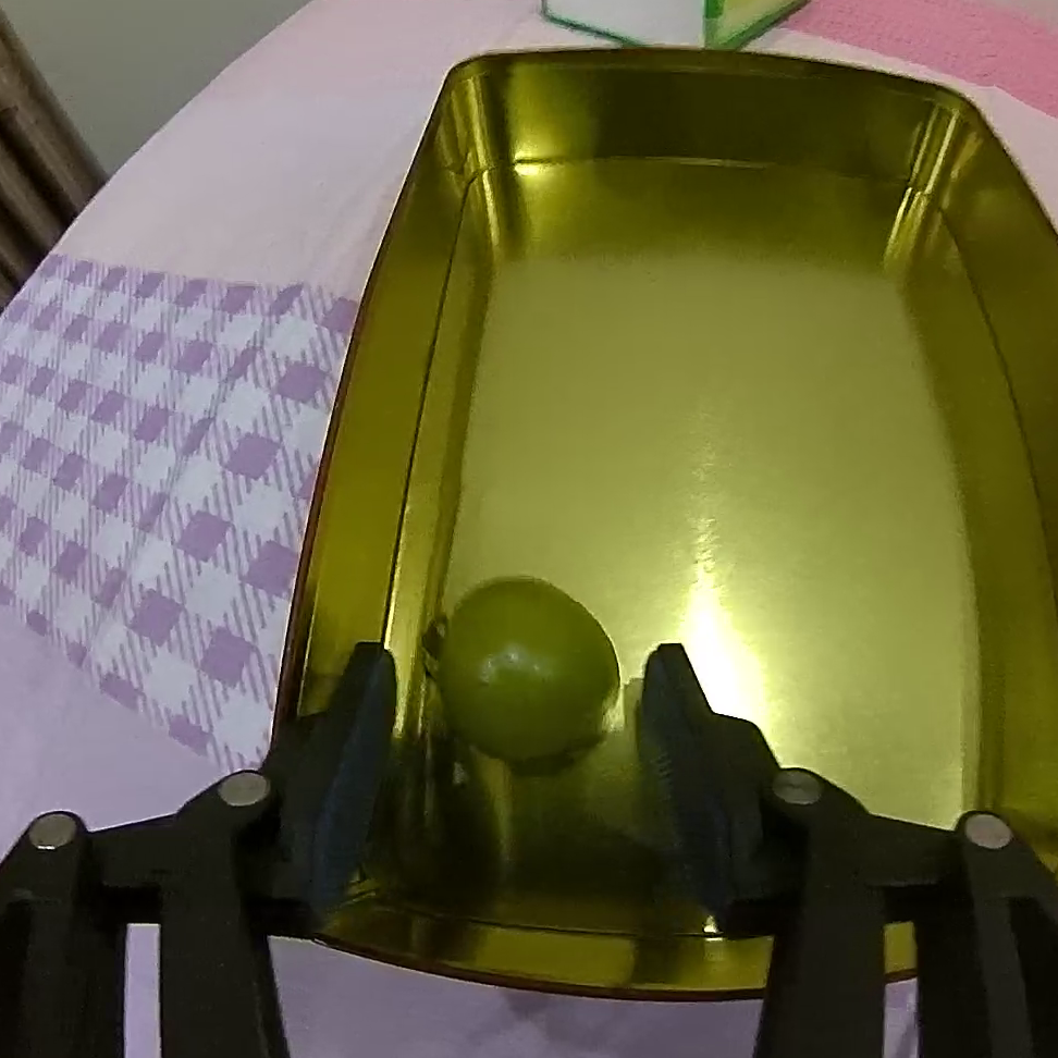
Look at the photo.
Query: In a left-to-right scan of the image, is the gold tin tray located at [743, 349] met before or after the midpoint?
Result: after
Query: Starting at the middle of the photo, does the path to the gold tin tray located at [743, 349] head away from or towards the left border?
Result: away from
